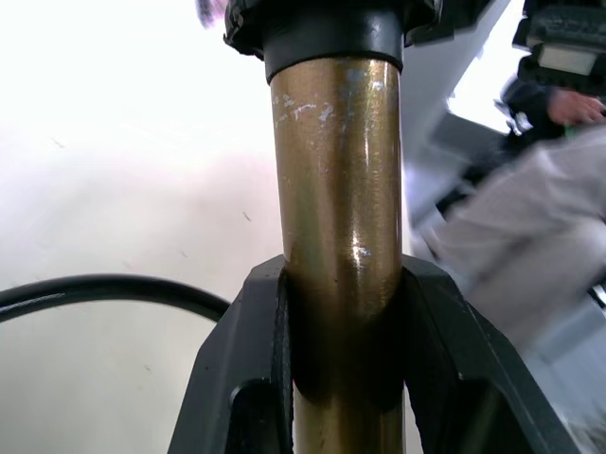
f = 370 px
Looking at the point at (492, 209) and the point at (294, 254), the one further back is the point at (492, 209).
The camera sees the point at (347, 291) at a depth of 0.07 m.
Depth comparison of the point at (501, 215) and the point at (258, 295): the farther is the point at (501, 215).
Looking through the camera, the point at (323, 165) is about 0.07 m away.
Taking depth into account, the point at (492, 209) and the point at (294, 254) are 0.98 m apart.
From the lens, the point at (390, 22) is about 0.07 m away.
